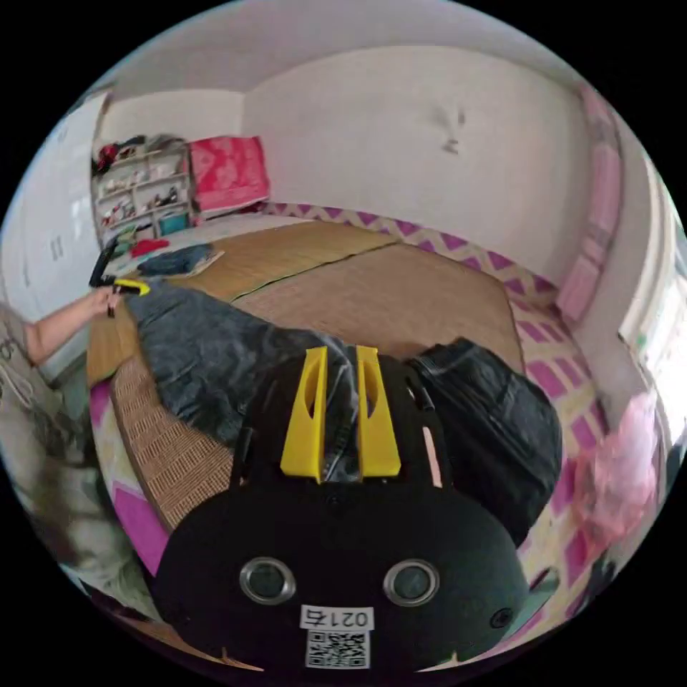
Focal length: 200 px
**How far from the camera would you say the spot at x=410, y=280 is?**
1323 mm

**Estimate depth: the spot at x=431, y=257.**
1919 mm

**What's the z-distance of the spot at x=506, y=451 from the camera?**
325 mm

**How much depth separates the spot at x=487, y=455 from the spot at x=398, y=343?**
475 mm

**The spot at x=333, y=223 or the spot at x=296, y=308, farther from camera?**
the spot at x=333, y=223

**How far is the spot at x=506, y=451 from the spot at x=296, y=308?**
907 mm

